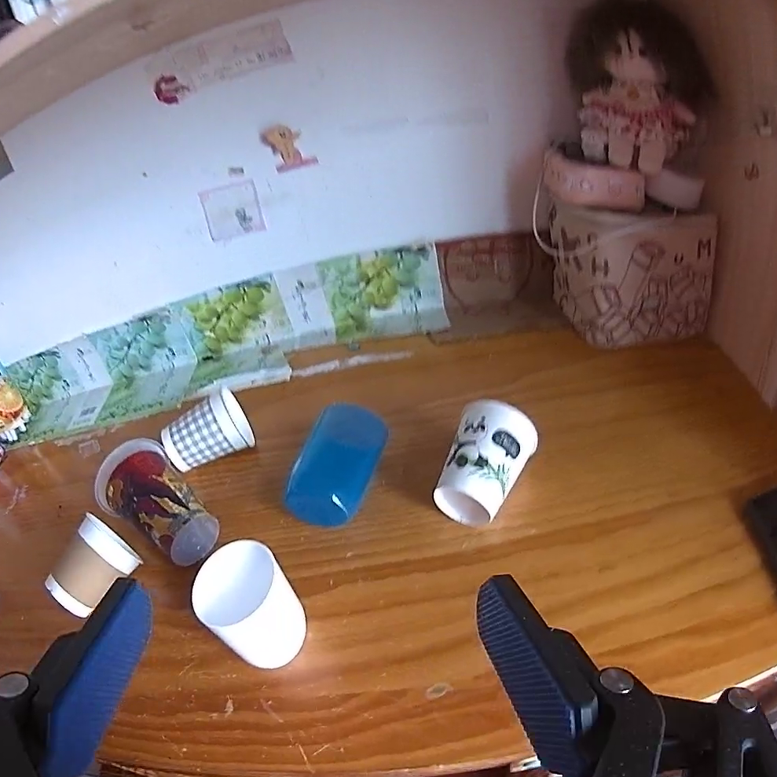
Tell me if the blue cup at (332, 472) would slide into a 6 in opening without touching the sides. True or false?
True
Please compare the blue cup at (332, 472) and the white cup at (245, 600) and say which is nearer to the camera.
The white cup
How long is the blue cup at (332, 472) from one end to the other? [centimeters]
~11.2 cm
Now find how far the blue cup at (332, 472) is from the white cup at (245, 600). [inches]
~5.6 in
